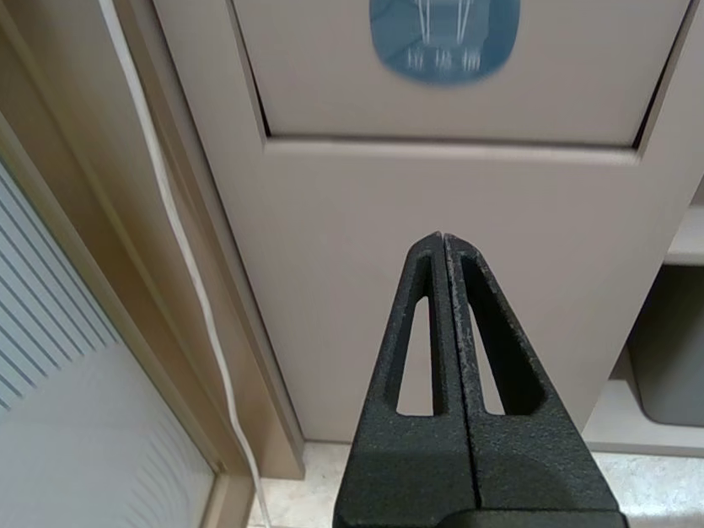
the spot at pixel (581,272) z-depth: 505 mm.
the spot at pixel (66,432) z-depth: 443 mm.
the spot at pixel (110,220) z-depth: 460 mm.
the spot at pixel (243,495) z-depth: 776 mm.
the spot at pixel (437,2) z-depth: 353 mm.
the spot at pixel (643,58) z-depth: 358 mm.
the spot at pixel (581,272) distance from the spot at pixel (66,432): 462 mm.
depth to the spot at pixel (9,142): 362 mm.
